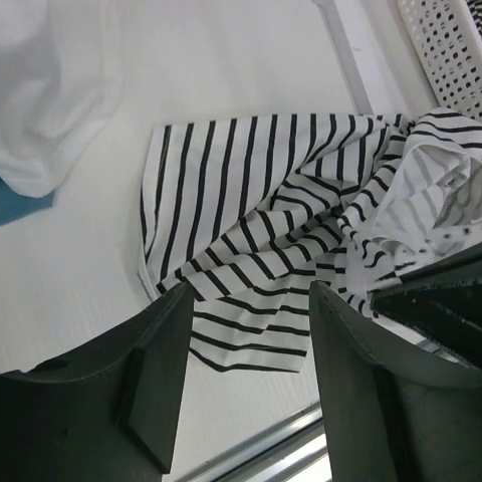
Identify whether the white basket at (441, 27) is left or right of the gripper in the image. right
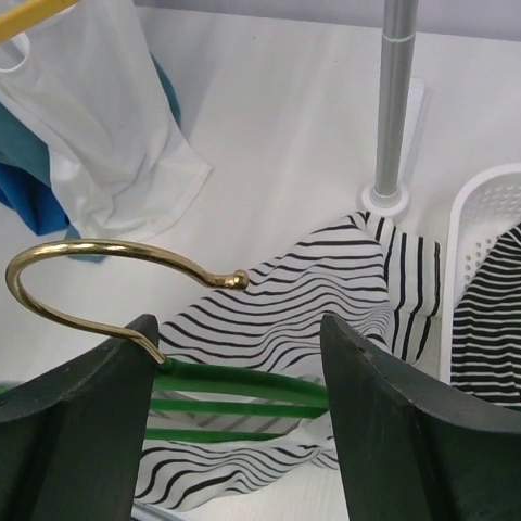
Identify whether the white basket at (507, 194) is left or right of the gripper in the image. right
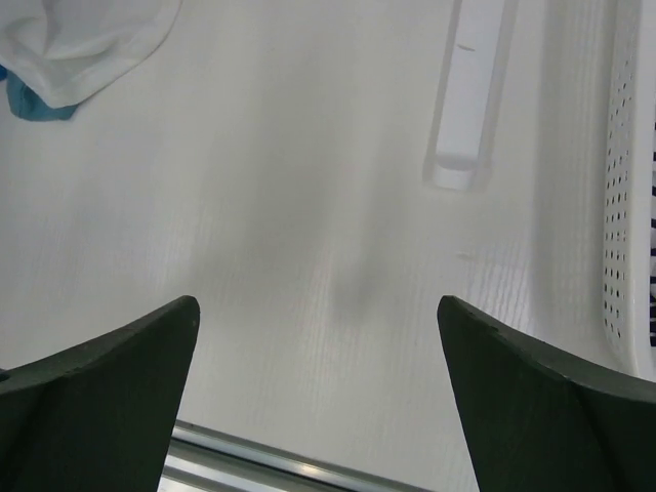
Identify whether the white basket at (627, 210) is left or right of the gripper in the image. right
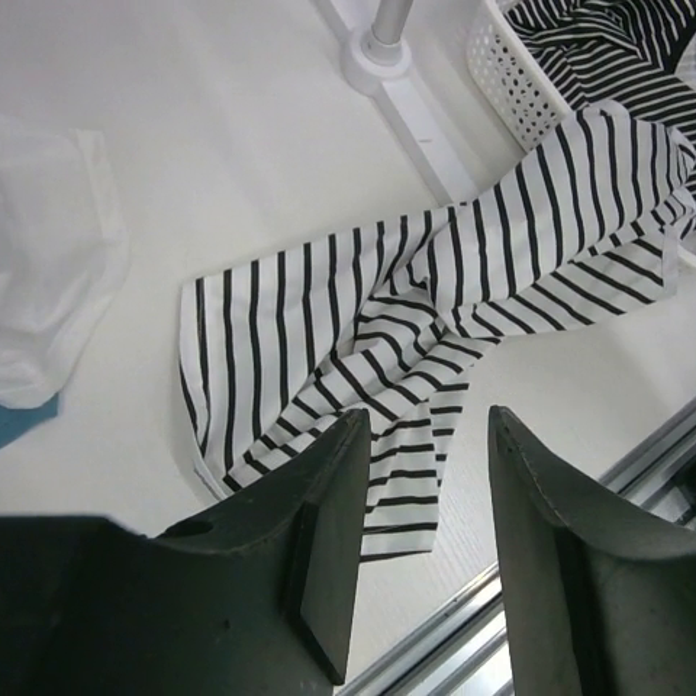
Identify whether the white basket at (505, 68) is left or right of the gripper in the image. right
